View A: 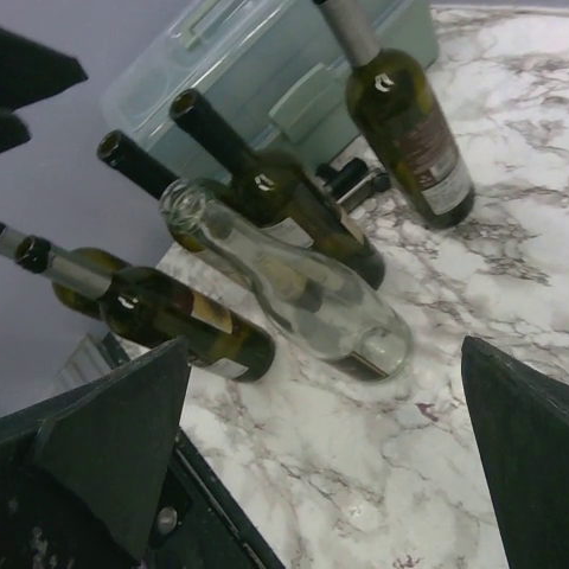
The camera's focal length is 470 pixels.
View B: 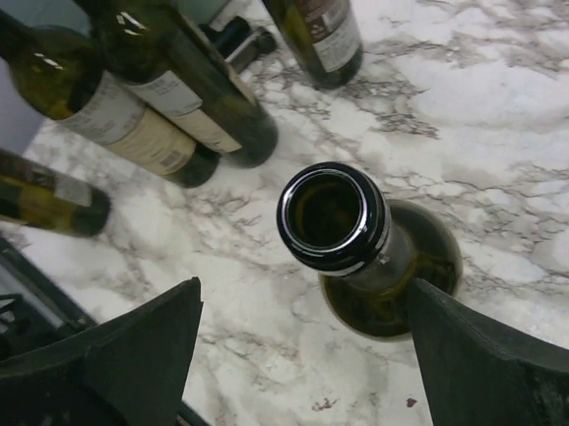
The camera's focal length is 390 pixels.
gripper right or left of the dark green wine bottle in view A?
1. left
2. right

1.

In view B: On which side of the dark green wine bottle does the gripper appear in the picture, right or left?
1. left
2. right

2.

